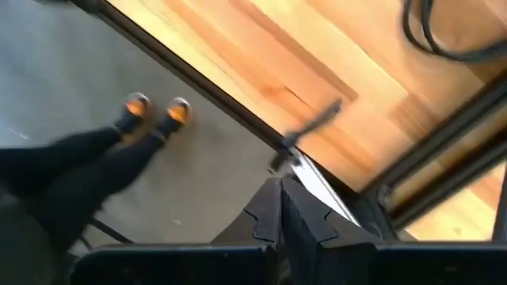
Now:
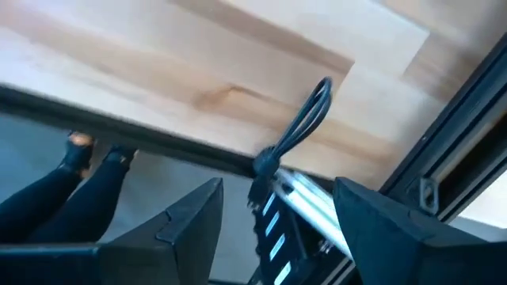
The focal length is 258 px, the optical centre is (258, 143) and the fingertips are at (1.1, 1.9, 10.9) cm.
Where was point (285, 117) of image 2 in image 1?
[310, 117]
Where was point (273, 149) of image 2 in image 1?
[297, 132]
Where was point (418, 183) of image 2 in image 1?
[382, 188]
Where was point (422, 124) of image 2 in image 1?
[395, 151]
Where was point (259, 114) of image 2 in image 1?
[296, 110]
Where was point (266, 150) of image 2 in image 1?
[292, 134]
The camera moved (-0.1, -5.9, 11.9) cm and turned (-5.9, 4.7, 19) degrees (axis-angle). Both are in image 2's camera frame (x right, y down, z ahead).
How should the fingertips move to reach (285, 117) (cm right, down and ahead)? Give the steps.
In image 1: (310, 117)
Lens distortion: small
Without the rotation = (310, 117) rotated by (5.9, -4.7, -19) degrees = (274, 78)
Shift in y = 78 - 117 = -39 px
Pixels from centre = 78 - 143 = -65 px
Depth = (focal length * move down - pixels from centre * move ahead) / shift = (258 * (-5.9) - (-65) * 11.9) / (-39) = (-1522.2 - (-773.5)) / (-39) = -748.7 / (-39) = 19.2 cm
Right of the camera = (x - centre x) * depth / focal length = (285 - 258) * 19.2 / 258 = 2.0 cm
Down from the camera = (y - centre y) * depth / focal length = (117 - 143) * 19.2 / 258 = -1.9 cm
From the fingertips = (right, down, depth) - fingertips = (2.0, -1.9, 19.2) - (1.1, 1.9, 10.9) = (0.9, -3.8, 8.3) cm
Between the fingers? no
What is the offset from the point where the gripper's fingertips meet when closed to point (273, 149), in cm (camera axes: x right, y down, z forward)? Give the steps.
In image 1: (297, 132)
Lens distortion: small
Without the rotation = (297, 132) rotated by (5.9, -4.7, -19) degrees = (266, 97)
Shift in y = 97 - 149 = -52 px
Pixels from centre = 97 - 143 = -46 px
Depth = (focal length * move down - pixels from centre * move ahead) / shift = (258 * (-5.9) - (-46) * 11.9) / (-52) = (-1522.2 - (-547.4)) / (-52) = -974.8 / (-52) = 18.7 cm
Right of the camera = (x - centre x) * depth / focal length = (273 - 258) * 18.7 / 258 = 1.1 cm
Down from the camera = (y - centre y) * depth / focal length = (149 - 143) * 18.7 / 258 = 0.4 cm
From the fingertips = (right, down, depth) - fingertips = (1.1, 0.4, 18.7) - (1.1, 1.9, 10.9) = (0.0, -1.5, 7.8) cm
Between the fingers? no
